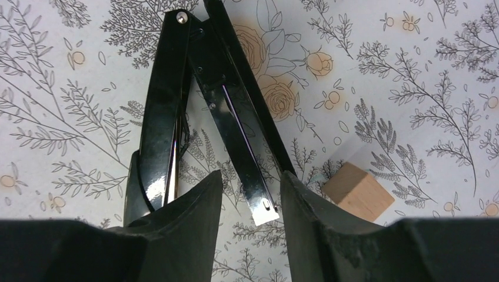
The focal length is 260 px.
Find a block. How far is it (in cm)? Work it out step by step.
Pixel: (358, 190)
Edges: (336, 173), (379, 215)
Span in the image = sqrt((379 - 336)^2 + (215 - 173)^2) = 60 px
Real span: about 4.0 cm
Depth = focal length * real span / span in the image = 260 * 4.0 / 60 = 17.3 cm
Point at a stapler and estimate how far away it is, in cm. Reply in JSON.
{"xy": [169, 100], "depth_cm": 14.6}
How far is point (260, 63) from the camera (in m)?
0.172
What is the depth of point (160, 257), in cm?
5.4
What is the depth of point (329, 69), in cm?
17.8
